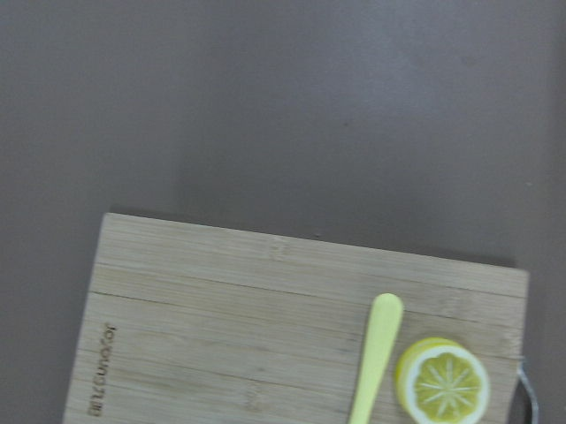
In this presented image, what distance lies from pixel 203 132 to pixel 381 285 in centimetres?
19.5

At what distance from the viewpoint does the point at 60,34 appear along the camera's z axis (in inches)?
14.63

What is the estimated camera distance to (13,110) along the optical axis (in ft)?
1.203

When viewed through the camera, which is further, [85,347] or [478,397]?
[85,347]

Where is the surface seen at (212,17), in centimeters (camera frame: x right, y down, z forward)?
(-6.3, -17.2, 36.2)

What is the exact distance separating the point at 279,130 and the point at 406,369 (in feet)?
0.692

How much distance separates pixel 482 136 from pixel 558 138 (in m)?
0.060

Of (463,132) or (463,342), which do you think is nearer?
(463,342)

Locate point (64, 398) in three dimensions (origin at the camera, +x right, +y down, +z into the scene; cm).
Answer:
(-18.2, 15.7, 33.7)

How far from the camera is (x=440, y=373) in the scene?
28.7 cm

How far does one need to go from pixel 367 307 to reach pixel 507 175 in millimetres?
156

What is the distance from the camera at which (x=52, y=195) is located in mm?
356

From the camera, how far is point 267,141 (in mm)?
346

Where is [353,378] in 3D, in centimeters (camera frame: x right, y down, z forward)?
(5.2, 12.6, 30.5)

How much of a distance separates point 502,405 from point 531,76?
0.260 meters

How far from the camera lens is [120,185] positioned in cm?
35.2

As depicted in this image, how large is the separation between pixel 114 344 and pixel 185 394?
0.227 ft

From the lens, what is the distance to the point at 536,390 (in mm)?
310

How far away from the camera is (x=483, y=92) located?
337 mm

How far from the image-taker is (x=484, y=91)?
33.7 centimetres
